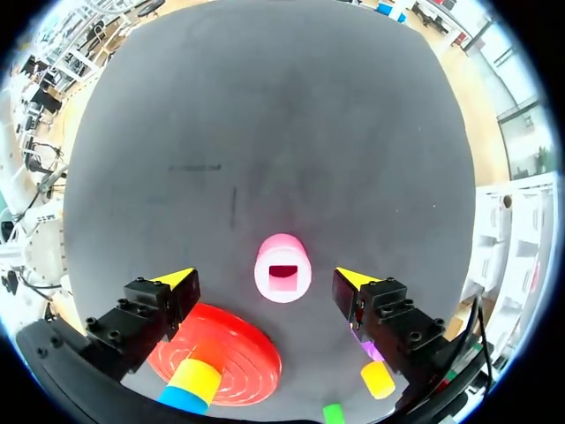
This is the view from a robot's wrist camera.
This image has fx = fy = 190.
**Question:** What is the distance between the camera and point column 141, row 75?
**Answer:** Approximately 16.9 centimeters.

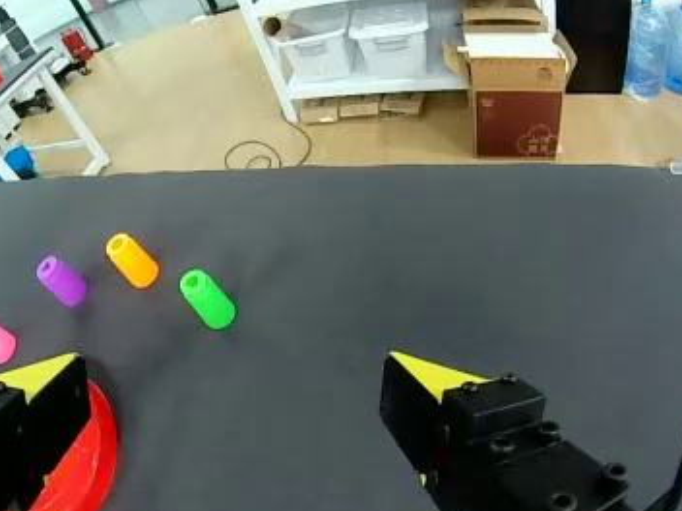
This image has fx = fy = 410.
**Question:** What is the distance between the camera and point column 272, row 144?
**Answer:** Approximately 175.3 centimeters.

